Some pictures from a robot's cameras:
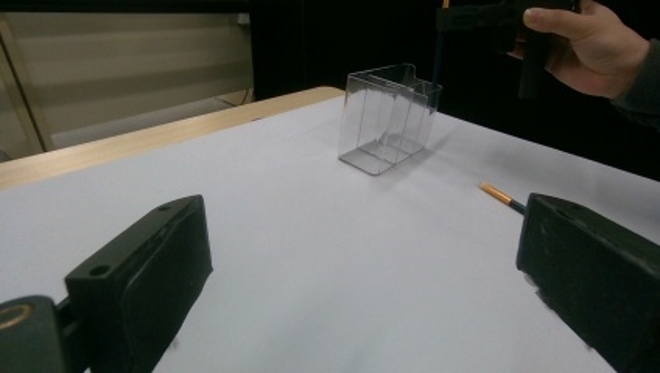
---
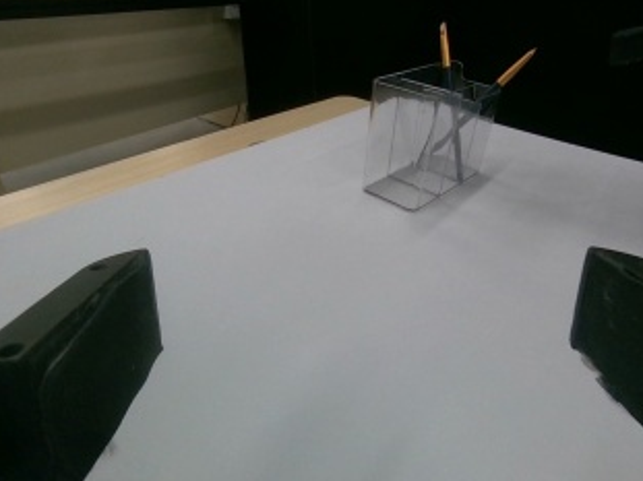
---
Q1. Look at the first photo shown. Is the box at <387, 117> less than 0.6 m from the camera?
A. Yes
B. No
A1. A

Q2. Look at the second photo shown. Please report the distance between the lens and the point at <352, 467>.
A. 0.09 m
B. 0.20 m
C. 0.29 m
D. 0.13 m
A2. B

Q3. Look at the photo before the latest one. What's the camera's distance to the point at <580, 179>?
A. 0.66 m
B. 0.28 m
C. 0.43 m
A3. C

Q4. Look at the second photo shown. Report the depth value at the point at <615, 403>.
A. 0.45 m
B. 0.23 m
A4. B

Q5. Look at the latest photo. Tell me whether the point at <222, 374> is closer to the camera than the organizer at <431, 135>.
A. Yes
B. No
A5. A

